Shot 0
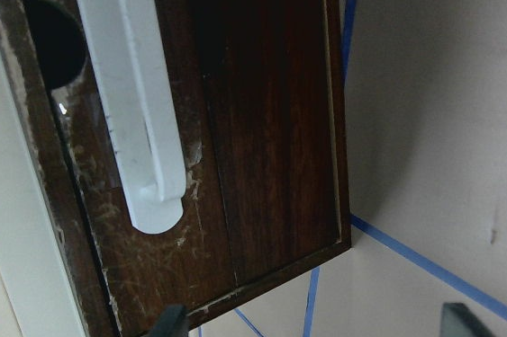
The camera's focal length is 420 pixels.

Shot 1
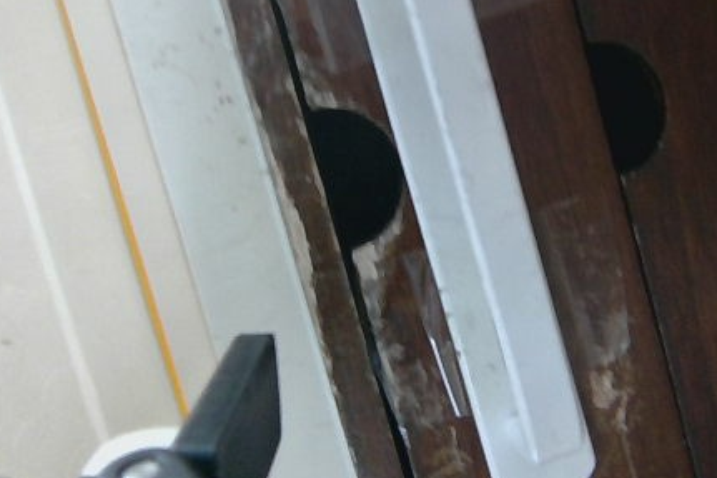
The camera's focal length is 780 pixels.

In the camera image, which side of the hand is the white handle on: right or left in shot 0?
Left.
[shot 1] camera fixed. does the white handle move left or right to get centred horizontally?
Left.
